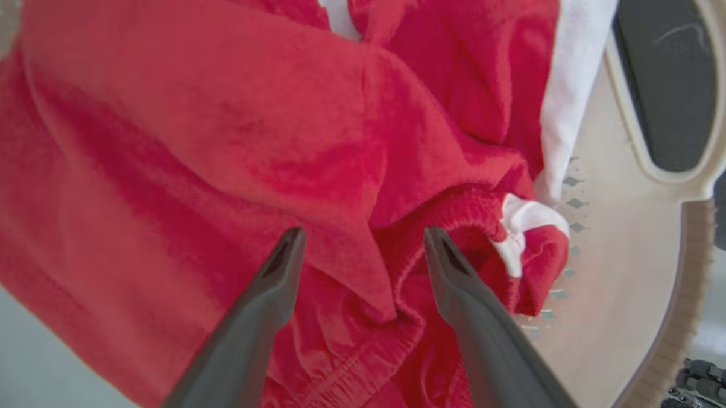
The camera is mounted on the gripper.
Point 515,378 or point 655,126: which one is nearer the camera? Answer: point 515,378
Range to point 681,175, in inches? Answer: 11.6 in
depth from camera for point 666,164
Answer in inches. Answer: 11.8 in
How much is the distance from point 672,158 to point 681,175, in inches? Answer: 0.9 in
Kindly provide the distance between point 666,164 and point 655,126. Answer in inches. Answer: 1.7 in
